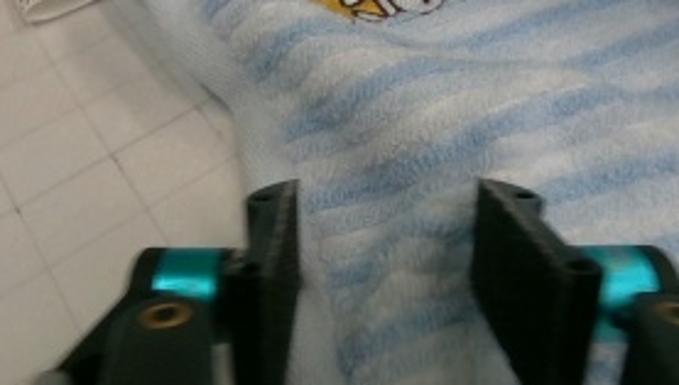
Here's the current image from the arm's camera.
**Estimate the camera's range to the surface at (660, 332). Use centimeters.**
6.2 cm

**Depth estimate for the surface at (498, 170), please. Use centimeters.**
11.2 cm

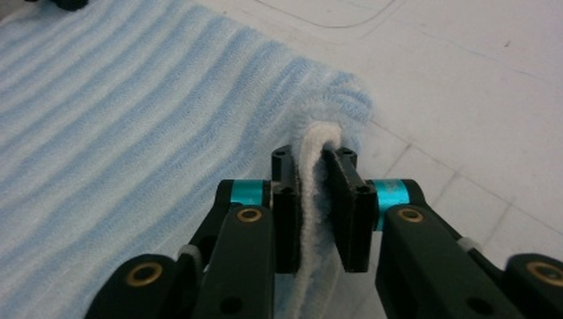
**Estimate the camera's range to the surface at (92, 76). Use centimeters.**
16.0 cm

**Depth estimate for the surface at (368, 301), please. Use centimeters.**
9.2 cm

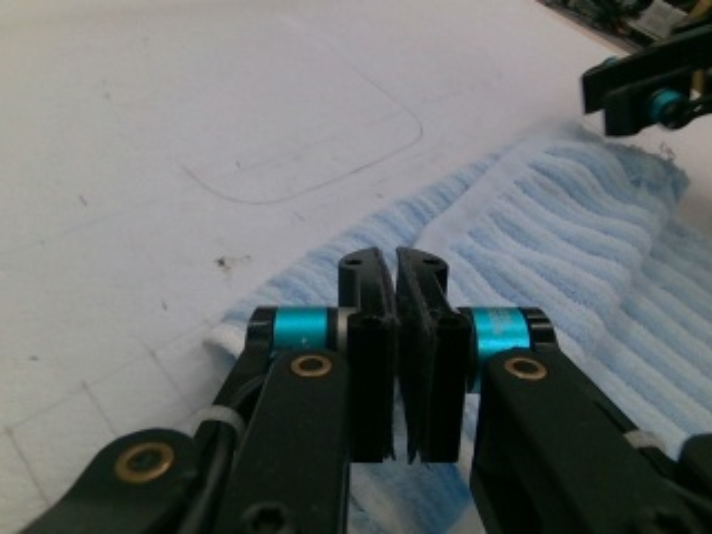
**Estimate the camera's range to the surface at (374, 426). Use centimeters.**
8.2 cm

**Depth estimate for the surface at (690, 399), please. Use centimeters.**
19.8 cm

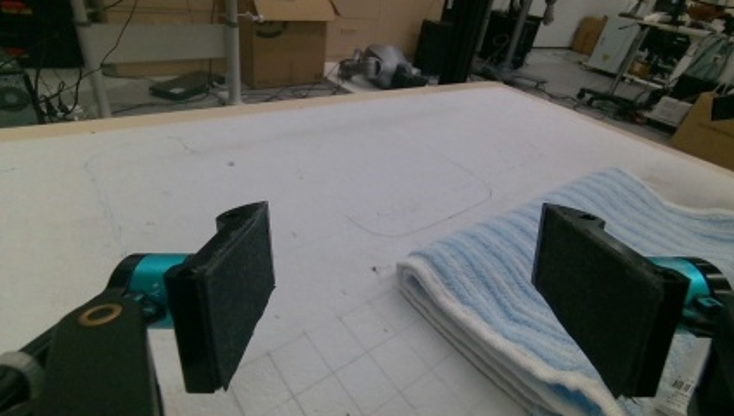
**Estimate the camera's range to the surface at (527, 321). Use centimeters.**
20.9 cm

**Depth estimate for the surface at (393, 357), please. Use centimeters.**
17.9 cm

